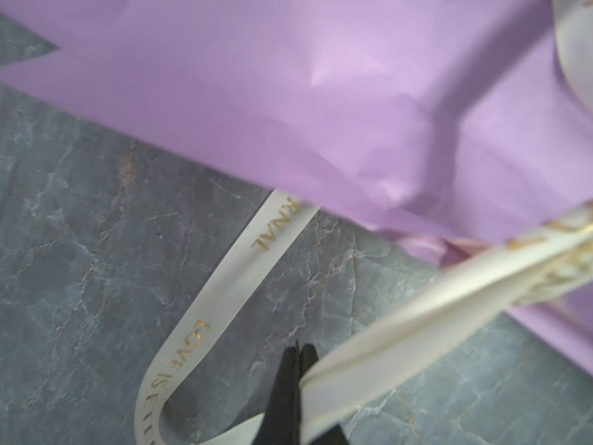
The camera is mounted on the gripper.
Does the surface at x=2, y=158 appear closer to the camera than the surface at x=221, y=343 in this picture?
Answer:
no
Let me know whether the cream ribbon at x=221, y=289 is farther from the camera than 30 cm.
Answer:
no
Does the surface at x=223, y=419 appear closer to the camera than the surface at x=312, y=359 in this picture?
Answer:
no
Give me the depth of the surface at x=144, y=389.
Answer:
about 15.7 cm
